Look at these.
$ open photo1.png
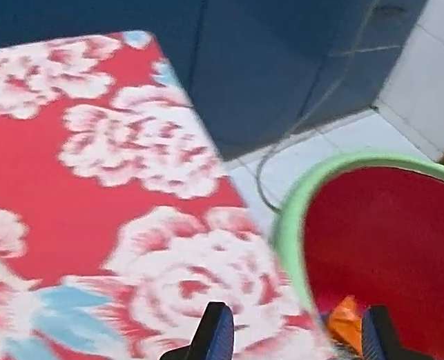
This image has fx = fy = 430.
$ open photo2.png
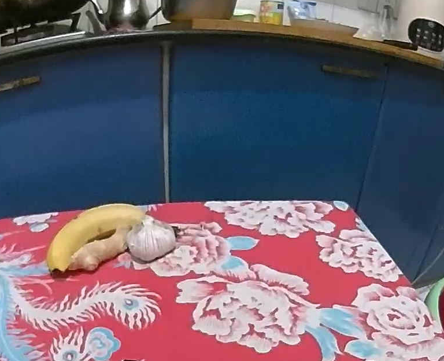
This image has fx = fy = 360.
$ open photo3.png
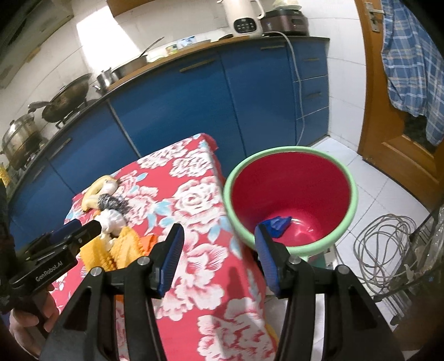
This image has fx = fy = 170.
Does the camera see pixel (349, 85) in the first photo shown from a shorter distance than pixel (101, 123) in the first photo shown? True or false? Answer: False
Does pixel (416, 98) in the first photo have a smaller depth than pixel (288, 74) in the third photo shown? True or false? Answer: False
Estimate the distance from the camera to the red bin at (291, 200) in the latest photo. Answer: 44.3 cm
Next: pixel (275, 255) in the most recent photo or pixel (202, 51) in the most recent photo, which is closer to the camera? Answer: Pixel (275, 255) in the most recent photo
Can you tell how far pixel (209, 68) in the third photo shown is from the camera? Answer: 55.6 cm
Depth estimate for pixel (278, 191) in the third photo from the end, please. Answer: 101.8 cm
